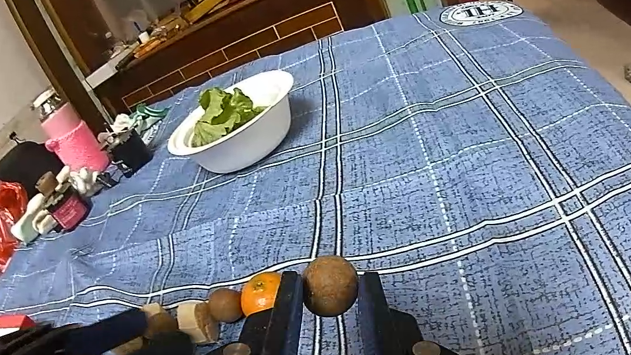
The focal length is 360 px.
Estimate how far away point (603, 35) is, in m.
1.659
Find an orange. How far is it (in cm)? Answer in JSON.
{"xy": [260, 290], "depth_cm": 19.9}
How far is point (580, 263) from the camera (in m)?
0.153
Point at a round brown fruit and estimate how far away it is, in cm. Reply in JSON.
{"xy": [329, 277], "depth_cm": 12.0}
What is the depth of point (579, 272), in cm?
15.0
